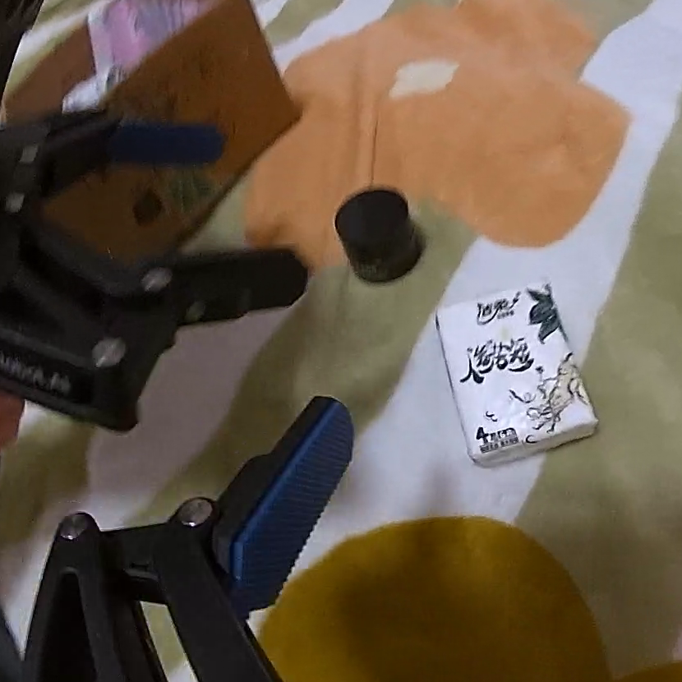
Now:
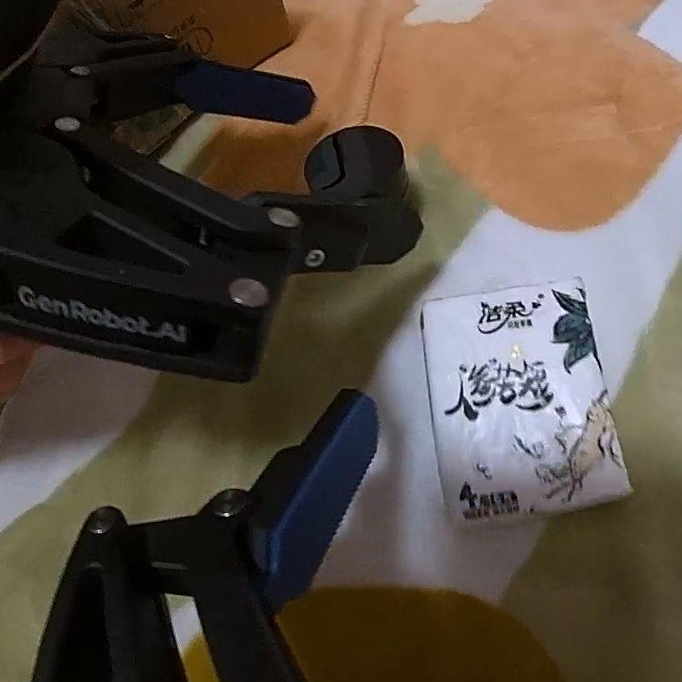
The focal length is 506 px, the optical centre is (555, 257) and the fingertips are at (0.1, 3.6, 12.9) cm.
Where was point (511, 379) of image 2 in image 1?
[503, 352]
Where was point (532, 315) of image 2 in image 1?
[514, 307]
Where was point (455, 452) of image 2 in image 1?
[470, 406]
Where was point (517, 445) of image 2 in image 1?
[512, 396]
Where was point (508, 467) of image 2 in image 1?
[507, 411]
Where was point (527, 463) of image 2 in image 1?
[520, 407]
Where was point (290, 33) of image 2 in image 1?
[295, 112]
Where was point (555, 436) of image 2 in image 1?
[538, 387]
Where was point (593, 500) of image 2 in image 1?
[569, 429]
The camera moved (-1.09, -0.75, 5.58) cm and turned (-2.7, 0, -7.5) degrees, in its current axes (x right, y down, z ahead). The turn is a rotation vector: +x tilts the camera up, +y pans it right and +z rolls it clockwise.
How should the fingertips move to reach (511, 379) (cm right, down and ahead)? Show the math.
In image 1: (503, 352)
Lens distortion: small
Without the rotation = (503, 352) rotated by (2.7, 0, 7.5) degrees = (493, 320)
Disparity in y = 320 − 379 = -59 px
Pixels from centre = 320 − 257 = 63 px
Depth = (focal length × move down − pixels from centre × move ahead) / disparity = (506 × (-0.75) − 63 × 5.58) / (-59) = (-379.5 − 351.54) / (-59) = -731.04 / (-59) = 12.4 cm
Right of the camera = (x − centre x) × depth / focal length = (511 − 555) × 12.4 / 506 = -1.1 cm
Down from the camera = (y − centre y) × depth / focal length = (379 − 257) × 12.4 / 506 = 3.0 cm
Offset = (right, down, depth) − fingertips = (-1.1, 3.0, 12.4) − (0.1, 3.6, 12.9) = (-1.2, -0.6, -0.5) cm
Between the fingers? yes
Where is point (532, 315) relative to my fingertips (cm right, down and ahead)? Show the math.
In image 1: (514, 307)
Lens distortion: small
Without the rotation = (514, 307) rotated by (2.7, 0, 7.5) degrees = (510, 277)
Disparity in y = 277 − 315 = -38 px
Pixels from centre = 277 − 257 = 20 px
Depth = (focal length × move down − pixels from centre × move ahead) / disparity = (506 × (-0.75) − 20 × 5.58) / (-38) = (-379.5 − 111.6) / (-38) = -491.1 / (-38) = 12.9 cm
Right of the camera = (x − centre x) × depth / focal length = (532 − 555) × 12.9 / 506 = -0.6 cm
Down from the camera = (y − centre y) × depth / focal length = (315 − 257) × 12.9 / 506 = 1.5 cm
Offset = (right, down, depth) − fingertips = (-0.6, 1.5, 12.9) − (0.1, 3.6, 12.9) = (-0.7, -2.1, 0.0) cm
Between the fingers? no
